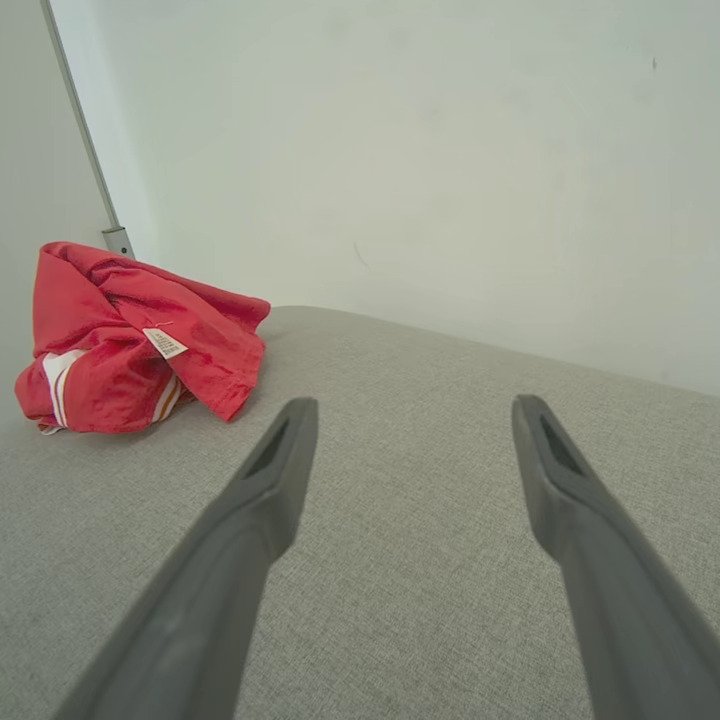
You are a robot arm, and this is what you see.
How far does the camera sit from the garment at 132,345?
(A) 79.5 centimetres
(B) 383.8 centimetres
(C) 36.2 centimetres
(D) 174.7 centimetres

(C) 36.2 centimetres

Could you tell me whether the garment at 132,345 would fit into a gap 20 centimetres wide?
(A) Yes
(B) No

(A) Yes

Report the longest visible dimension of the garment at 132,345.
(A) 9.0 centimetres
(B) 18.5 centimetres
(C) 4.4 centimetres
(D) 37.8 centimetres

(B) 18.5 centimetres

